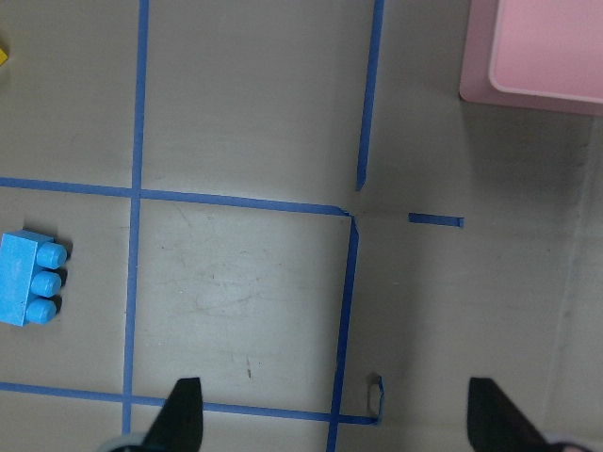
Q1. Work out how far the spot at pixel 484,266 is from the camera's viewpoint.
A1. Estimated at 45.5 centimetres.

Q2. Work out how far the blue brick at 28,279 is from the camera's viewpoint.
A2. Estimated at 42.8 centimetres.

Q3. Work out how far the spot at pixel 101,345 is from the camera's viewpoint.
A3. Estimated at 47.2 centimetres.

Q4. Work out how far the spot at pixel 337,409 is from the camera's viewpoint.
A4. Estimated at 48.4 centimetres.

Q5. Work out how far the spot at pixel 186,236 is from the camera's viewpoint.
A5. Estimated at 45.0 centimetres.

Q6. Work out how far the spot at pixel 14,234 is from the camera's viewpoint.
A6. Estimated at 42.6 centimetres.

